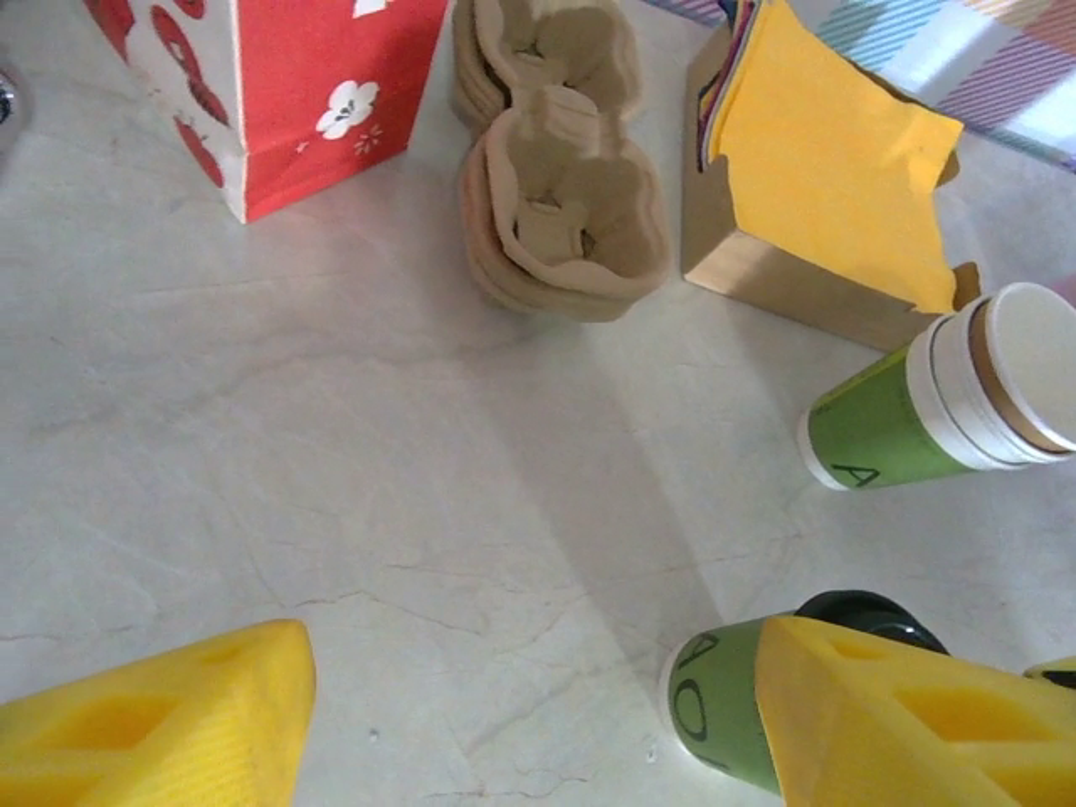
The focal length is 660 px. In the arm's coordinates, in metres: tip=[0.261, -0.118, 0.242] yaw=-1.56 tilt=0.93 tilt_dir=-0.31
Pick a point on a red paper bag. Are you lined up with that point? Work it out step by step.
Red paper bag: at (295, 86)
Where the gripper would land if lowered straight down: (327, 682)
Gap right in the picture ≈ -0.052 m
Gap up in the picture ≈ 0.232 m
Picture right, in the arm's axes = (cos(yaw), sin(yaw)) = (cos(-1.56), sin(-1.56)) = (0.011, -1.000)
Picture up, in the arm's axes = (-sin(yaw), cos(yaw)) = (1.000, 0.011)
Move = gap right × picture right + gap up × picture up = -0.052 × (0.011, -1.000) + 0.232 × (1.000, 0.011) = (0.231, 0.055) m
New position = tip + move = (0.261, -0.118) + (0.231, 0.055) = (0.492, -0.063) m
Length of the move = √(0.231² + 0.055²) = 0.237 m
Lined up (within 0.02 m)? 0.237 ≥ 0.02, so no
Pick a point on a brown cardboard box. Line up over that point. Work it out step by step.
Brown cardboard box: at (791, 278)
Where the gripper would land if lowered straight down: (327, 682)
Gap right in the picture ≈ 0.256 m
Gap up in the picture ≈ 0.239 m
Picture right, in the arm's axes = (cos(yaw), sin(yaw)) = (cos(-1.56), sin(-1.56)) = (0.011, -1.000)
Picture up, in the arm's axes = (-sin(yaw), cos(yaw)) = (1.000, 0.011)
Move = gap right × picture right + gap up × picture up = 0.256 × (0.011, -1.000) + 0.239 × (1.000, 0.011) = (0.242, -0.253) m
New position = tip + move = (0.261, -0.118) + (0.242, -0.253) = (0.503, -0.371) m
Length of the move = √(0.242² + (-0.253)²) = 0.350 m
Lined up already (within 0.02 m)? 0.350 ≥ 0.02, so no
